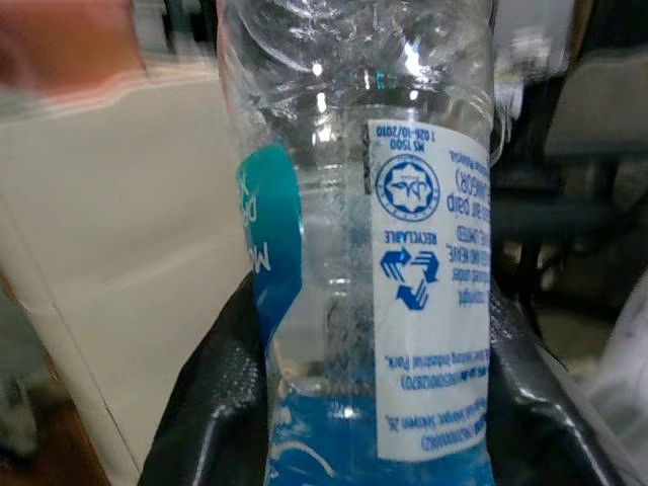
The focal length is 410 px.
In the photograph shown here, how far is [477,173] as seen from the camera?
0.065 meters

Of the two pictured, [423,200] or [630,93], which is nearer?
[423,200]

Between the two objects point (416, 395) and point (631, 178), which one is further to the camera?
point (631, 178)

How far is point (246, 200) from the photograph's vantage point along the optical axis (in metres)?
0.067

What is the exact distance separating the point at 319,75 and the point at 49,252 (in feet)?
1.652

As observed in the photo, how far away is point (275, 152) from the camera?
2.51 inches

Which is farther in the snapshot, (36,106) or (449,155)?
(36,106)

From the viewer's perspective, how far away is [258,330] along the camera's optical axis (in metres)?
0.068

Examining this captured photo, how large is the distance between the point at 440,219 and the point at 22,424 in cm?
107.0

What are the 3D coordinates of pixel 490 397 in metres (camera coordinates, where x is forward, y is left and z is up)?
(0.062, -0.025, -0.023)

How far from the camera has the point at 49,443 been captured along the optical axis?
850mm

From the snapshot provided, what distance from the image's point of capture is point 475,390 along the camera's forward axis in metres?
0.060

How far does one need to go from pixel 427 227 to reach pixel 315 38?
0.035 metres

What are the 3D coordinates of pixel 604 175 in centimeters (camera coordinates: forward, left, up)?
(89.7, -60.7, 14.5)

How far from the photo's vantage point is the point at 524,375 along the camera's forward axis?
2.37 inches

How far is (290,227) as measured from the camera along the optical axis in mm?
62

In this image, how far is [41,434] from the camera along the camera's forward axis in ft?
2.824

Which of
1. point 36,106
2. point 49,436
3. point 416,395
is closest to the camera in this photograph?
point 416,395

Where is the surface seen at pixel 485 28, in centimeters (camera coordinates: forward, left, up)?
(7.0, -2.7, 3.6)

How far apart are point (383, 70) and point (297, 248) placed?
0.030 meters

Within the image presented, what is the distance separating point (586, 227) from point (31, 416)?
1229mm

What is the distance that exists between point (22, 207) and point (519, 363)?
0.510 metres

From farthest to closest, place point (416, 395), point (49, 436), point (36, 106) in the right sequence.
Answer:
point (49, 436)
point (36, 106)
point (416, 395)
